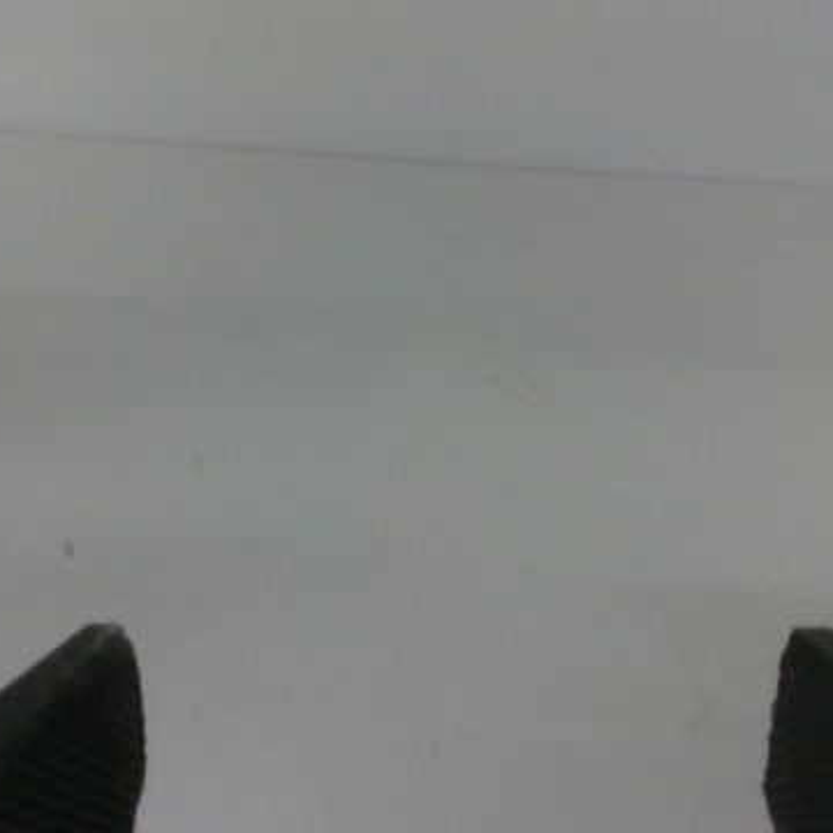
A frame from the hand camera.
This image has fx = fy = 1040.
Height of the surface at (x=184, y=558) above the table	0.0 cm
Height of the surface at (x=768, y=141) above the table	2.7 cm
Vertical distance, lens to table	25.8 cm
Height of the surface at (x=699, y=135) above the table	2.8 cm
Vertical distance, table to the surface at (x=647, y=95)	4.9 cm
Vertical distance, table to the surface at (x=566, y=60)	6.5 cm
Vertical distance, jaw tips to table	16.0 cm
